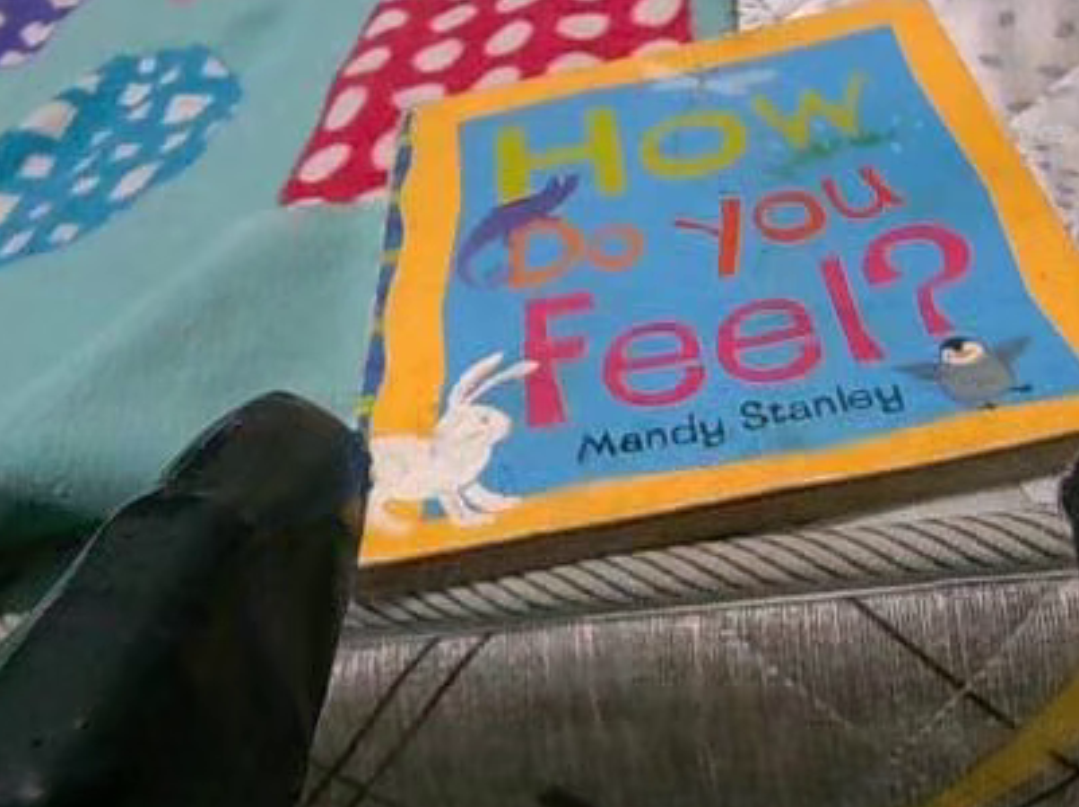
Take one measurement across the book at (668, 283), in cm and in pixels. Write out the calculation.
Real size ~ 16.1 cm
Edges: (380, 344), (1047, 203)
Apparent size = sqrt((1047 - 380)**2 + (344 - 203)**2) = 682 px
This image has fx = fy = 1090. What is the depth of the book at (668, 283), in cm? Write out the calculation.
Depth = focal length * real size / apparent size = 1090 * 16.1 / 682 = 25.7 cm
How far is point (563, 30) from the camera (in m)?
0.378
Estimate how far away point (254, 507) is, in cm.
7.5
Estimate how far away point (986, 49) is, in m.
0.309
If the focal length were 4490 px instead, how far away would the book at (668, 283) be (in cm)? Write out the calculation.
Depth = focal length * real size / apparent size = 4490 * 16.1 / 682 = 106.0 cm
